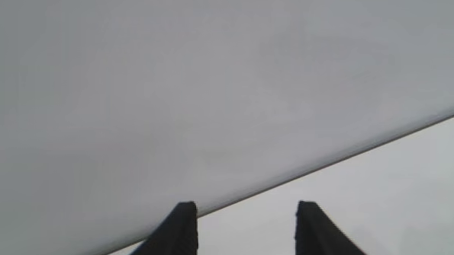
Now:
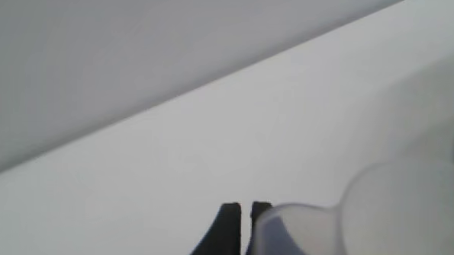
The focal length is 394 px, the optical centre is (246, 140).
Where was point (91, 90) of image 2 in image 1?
[162, 197]
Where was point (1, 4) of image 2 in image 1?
[85, 157]
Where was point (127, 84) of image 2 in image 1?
[197, 187]
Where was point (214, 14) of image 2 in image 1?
[297, 129]
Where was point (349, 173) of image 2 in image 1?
out of view
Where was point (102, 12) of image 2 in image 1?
[184, 146]
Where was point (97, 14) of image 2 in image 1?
[178, 148]
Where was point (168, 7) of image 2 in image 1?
[251, 132]
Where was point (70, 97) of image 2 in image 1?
[141, 204]
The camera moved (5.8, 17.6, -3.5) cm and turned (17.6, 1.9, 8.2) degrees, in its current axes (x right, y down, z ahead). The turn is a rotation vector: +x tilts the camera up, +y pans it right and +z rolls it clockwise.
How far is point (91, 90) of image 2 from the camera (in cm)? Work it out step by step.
Same point in image 1: (162, 197)
Lens distortion: small
With the camera's turn undone = (162, 197) rotated by (-17.6, -1.9, -8.2) degrees = (158, 346)
Parallax in y = 346 - 90 = 256 px
Pixels from centre = 346 - 140 = 206 px
Depth = (focal length × move down - pixels from centre × move ahead) / parallax = (394 × 17.6 - 206 × (-3.5)) / 256 = (6934.4 - (-721)) / 256 = 7655.4 / 256 = 29.9 cm
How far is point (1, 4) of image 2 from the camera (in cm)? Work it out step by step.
Same point in image 1: (85, 157)
Lens distortion: small
With the camera's turn undone = (85, 157) rotated by (-17.6, -1.9, -8.2) degrees = (71, 312)
Parallax in y = 312 - 4 = 308 px
Pixels from centre = 312 - 140 = 172 px
Depth = (focal length × move down - pixels from centre × move ahead) / parallax = (394 × 17.6 - 172 × (-3.5)) / 308 = (6934.4 - (-602)) / 308 = 7536.4 / 308 = 24.5 cm
